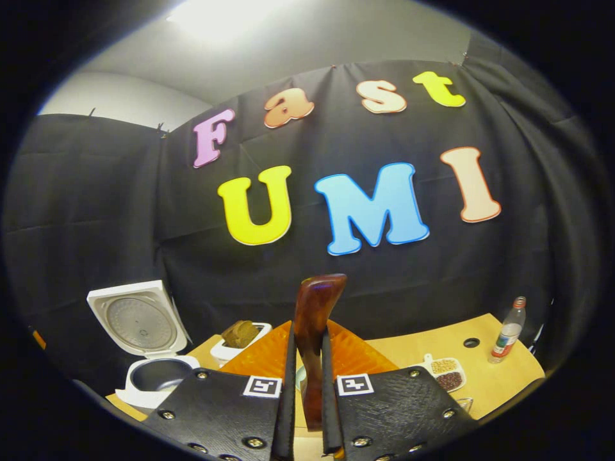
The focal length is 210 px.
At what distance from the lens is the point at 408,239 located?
654 millimetres

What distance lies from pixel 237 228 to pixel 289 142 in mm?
480

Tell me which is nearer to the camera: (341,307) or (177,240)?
(341,307)

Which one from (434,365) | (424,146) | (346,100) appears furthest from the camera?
(346,100)

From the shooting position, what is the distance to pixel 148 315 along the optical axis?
14.31 inches

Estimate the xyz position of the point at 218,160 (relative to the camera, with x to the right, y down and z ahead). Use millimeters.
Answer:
(-453, -407, 919)

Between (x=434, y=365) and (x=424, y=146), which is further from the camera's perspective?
(x=424, y=146)

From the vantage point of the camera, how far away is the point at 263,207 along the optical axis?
2.715ft

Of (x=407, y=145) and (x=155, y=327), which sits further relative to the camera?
(x=407, y=145)

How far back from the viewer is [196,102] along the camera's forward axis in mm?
2095

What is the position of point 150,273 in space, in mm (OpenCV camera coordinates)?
(-879, 266, 874)

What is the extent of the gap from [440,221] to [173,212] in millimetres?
1299

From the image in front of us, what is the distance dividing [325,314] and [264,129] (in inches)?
38.34

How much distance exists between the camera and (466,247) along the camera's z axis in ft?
1.87

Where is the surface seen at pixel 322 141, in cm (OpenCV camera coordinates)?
(6.2, -40.7, 75.8)

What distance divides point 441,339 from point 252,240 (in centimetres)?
84.0

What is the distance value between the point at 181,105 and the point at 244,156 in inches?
88.09

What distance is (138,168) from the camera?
92.0cm

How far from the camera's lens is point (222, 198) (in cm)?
88.7

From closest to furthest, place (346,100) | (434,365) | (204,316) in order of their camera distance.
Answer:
1. (434,365)
2. (346,100)
3. (204,316)

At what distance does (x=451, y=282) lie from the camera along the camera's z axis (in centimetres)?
58.8

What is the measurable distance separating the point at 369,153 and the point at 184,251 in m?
1.03

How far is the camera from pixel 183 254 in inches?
37.42
